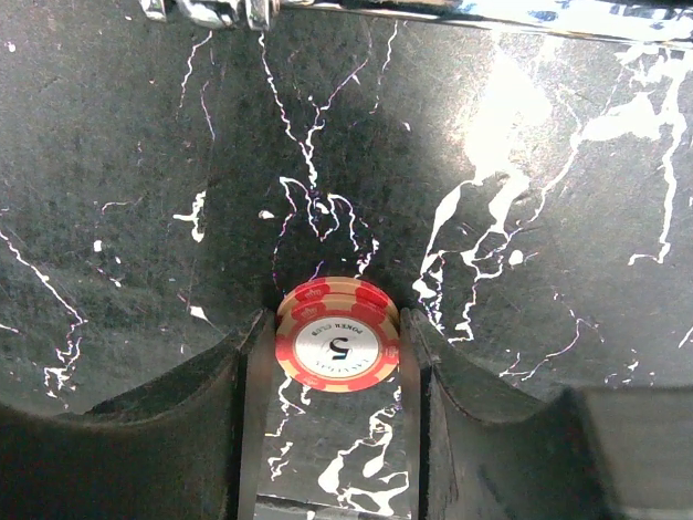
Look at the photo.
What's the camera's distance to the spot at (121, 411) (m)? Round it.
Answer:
0.07 m
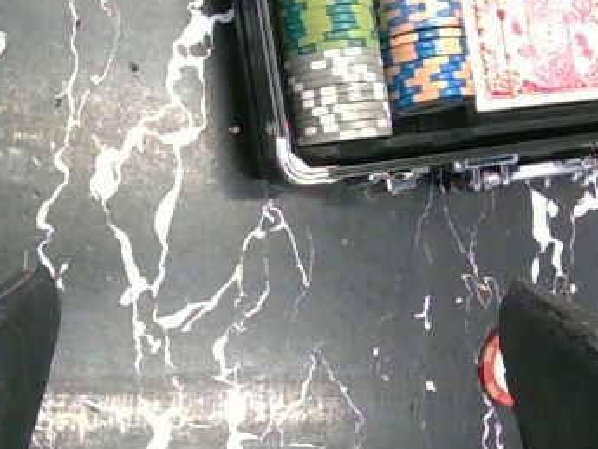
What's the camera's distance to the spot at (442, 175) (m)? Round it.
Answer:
0.36 m
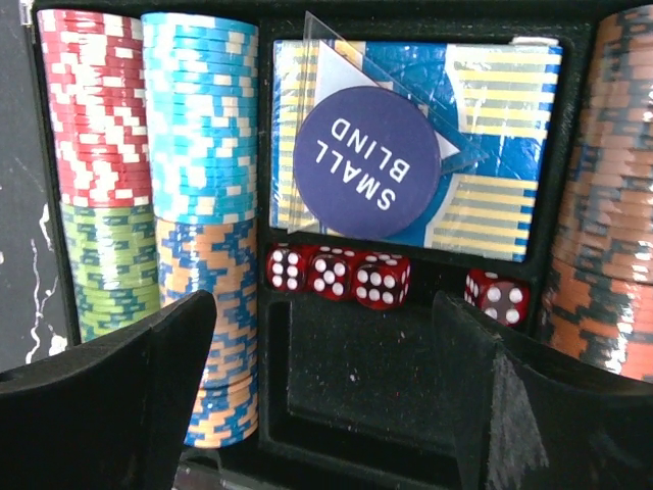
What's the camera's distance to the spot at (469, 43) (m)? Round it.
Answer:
0.13 m
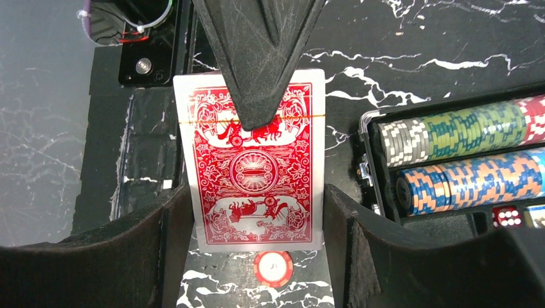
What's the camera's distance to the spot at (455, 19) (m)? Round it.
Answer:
0.29 m
